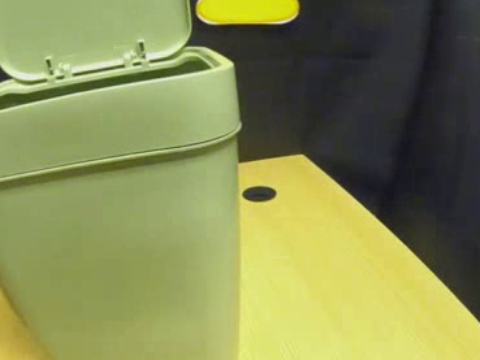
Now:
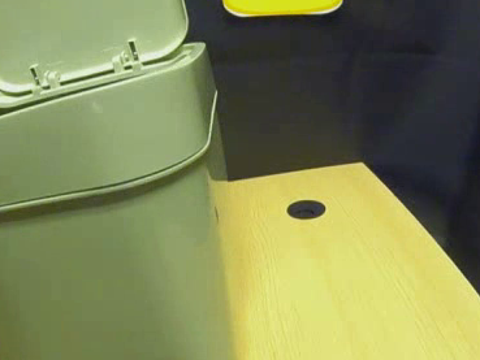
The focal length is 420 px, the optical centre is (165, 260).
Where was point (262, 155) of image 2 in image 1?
hidden
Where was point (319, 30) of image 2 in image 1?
[272, 37]
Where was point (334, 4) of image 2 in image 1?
[291, 15]
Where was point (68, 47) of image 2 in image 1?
[80, 43]
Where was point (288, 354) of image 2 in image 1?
[267, 310]
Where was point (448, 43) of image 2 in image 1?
[385, 51]
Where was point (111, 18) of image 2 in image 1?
[122, 20]
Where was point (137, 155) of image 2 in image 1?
[203, 128]
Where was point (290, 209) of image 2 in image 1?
[246, 194]
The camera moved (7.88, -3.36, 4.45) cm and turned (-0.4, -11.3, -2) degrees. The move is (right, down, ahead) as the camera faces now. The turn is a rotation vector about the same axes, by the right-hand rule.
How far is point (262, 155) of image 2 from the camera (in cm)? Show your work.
Match in image 1: hidden, so can't triangulate
Estimated depth ≈ 62.6 cm
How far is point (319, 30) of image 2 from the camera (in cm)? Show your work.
Match in image 1: (272, 37)
Lens distortion: too large to triangulate
Estimated depth ≈ 46.1 cm
